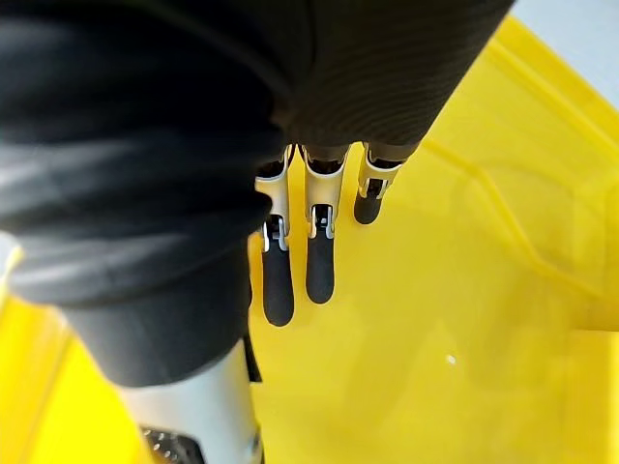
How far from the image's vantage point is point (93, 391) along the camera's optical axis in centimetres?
13.0

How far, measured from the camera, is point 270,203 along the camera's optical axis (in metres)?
0.067

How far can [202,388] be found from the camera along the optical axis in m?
0.064

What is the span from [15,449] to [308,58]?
0.178m

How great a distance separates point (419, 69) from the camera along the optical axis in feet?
0.196

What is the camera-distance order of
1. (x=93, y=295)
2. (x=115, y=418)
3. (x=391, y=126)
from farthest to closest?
1. (x=115, y=418)
2. (x=391, y=126)
3. (x=93, y=295)

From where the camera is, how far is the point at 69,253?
4.9cm

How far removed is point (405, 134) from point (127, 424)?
0.166m

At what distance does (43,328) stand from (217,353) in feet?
0.361

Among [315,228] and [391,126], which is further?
[315,228]

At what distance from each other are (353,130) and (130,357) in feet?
0.244

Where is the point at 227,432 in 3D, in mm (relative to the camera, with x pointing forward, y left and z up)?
(71, 18, -46)

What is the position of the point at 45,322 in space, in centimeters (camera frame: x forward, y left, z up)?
(12.5, 11.0, -3.3)

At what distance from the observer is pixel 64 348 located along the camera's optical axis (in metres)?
0.128

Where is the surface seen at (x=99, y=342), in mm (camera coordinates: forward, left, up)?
(56, 39, -19)

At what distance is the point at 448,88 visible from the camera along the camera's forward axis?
0.069 m

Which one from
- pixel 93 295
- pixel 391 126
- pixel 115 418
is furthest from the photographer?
pixel 115 418

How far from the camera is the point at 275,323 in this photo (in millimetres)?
144

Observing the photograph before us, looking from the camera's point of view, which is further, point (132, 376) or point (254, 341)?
point (254, 341)

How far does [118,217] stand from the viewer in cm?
4.7

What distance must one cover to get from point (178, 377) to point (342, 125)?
0.071 metres

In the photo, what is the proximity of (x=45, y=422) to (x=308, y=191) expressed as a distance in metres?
0.152

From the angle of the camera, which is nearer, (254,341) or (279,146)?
(279,146)
